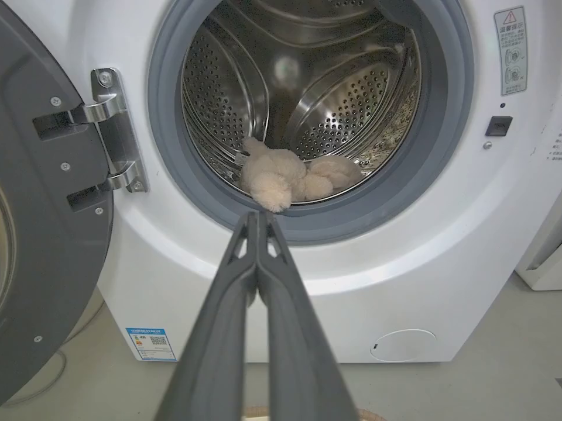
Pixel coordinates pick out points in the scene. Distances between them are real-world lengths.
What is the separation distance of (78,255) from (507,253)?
20.66 inches

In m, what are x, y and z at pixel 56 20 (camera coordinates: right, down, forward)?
(-0.194, -0.165, 0.225)

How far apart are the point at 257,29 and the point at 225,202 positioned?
1.305ft

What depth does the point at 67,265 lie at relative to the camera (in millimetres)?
280

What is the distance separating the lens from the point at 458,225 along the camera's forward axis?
382mm

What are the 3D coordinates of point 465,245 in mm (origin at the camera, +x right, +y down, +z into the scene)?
(237, 45, 384)

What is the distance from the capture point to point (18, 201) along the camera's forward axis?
22.7 cm

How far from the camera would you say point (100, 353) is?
1.885ft

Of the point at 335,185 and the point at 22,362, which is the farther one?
the point at 335,185

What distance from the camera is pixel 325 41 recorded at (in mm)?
590

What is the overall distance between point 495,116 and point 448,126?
5.0cm

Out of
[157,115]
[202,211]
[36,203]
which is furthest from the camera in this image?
[202,211]

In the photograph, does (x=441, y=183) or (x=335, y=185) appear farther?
(x=335, y=185)

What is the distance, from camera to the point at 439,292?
1.435ft

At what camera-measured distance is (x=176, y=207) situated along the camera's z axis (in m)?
0.363

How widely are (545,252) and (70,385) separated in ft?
3.484

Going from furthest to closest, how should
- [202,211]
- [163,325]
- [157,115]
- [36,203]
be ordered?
[163,325] → [202,211] → [157,115] → [36,203]

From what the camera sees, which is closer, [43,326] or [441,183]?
[43,326]

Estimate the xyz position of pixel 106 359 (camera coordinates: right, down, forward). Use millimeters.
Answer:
(-357, 306, 565)

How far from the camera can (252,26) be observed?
561mm

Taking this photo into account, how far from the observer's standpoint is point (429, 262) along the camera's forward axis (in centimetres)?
39.9

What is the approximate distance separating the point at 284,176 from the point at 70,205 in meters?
0.304

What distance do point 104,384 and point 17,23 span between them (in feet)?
1.963
